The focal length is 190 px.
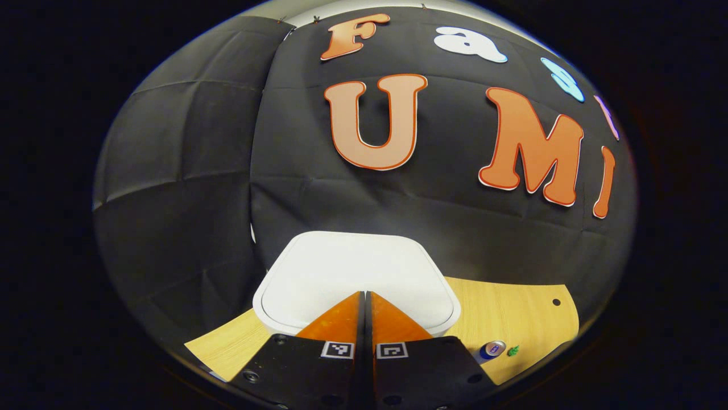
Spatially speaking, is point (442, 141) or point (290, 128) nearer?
point (442, 141)

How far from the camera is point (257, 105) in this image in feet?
1.811

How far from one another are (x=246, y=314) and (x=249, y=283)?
0.366 metres

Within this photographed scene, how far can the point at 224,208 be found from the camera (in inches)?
21.26

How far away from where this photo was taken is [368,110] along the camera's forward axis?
480mm

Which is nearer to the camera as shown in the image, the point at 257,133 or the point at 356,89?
the point at 356,89

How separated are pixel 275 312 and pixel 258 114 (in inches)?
31.21

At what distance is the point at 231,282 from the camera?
0.564 meters

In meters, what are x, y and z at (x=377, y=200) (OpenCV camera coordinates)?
(0.046, -0.025, 0.574)

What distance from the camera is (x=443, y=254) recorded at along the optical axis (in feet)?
1.762

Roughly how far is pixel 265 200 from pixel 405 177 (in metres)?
0.547

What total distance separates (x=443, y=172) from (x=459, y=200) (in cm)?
9.9

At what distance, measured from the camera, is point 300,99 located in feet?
1.761

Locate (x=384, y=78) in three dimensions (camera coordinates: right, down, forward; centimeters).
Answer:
(5.8, -41.1, 38.8)

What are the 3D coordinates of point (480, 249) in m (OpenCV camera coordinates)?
(0.370, 0.151, 0.475)

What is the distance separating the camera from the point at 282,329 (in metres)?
0.097

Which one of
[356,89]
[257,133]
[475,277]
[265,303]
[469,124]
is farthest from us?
[257,133]

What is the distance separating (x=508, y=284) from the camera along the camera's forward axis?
484 mm

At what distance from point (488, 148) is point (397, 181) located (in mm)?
285

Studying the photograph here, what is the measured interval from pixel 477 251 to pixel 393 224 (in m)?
0.296

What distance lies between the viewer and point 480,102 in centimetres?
33.3

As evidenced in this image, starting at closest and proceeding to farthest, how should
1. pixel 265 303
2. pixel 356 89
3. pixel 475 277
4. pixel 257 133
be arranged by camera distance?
pixel 265 303 → pixel 356 89 → pixel 475 277 → pixel 257 133

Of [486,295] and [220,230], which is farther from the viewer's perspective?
[220,230]
